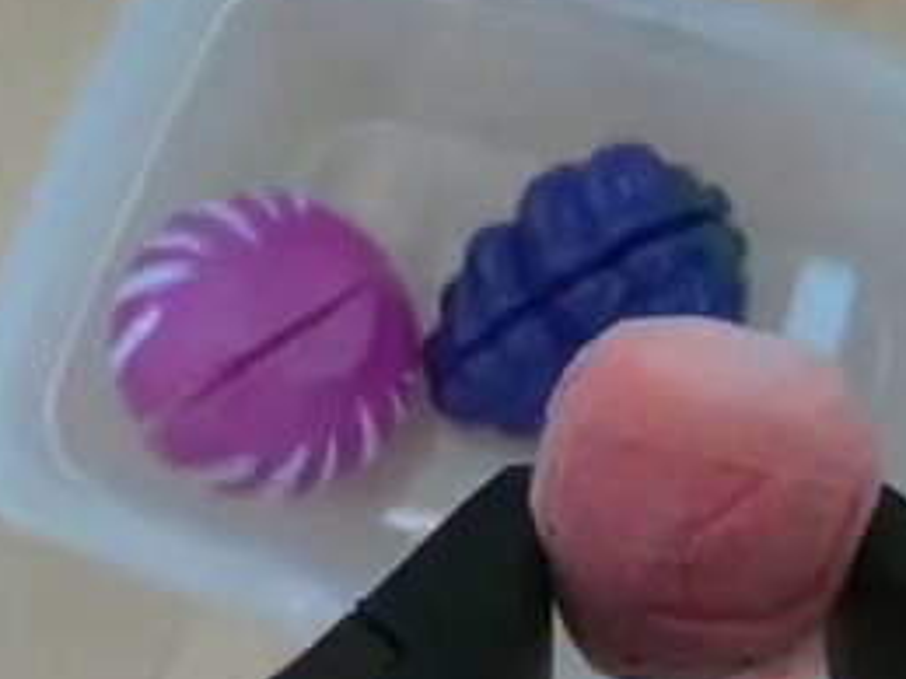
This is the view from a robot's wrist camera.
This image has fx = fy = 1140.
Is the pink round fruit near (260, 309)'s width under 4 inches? yes
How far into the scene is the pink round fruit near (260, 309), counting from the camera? The distance between the lens and the pink round fruit near (260, 309) is 7.4 inches.
